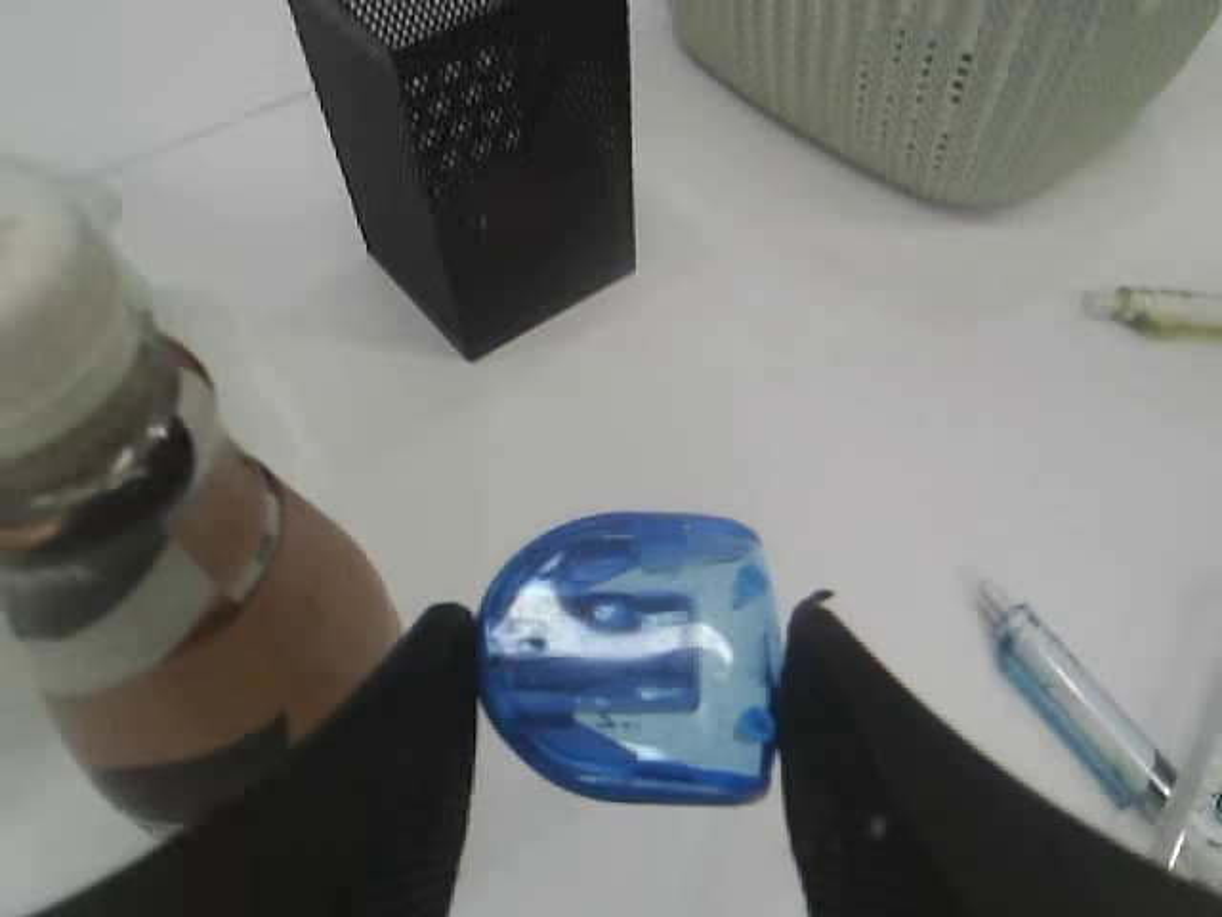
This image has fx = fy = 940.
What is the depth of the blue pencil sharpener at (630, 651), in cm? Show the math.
Real span ≈ 3.9 cm
Edge pixels: (630, 514), (630, 801)
Span in the image = 801 - 514 = 287 px
Depth = focal length × real span / span in the image = 940 × 3.9 / 287 = 12.8 cm
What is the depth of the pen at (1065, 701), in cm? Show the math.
Real span ≈ 1.5 cm
Edge pixels: (1046, 719), (1092, 678)
Span in the image = √((1092 - 1046)² + (719 - 678)²) = 62 px
Depth = focal length × real span / span in the image = 940 × 1.5 / 62 = 22.7 cm
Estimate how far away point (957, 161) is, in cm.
32.1
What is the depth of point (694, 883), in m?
0.213
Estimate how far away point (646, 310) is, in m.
0.322
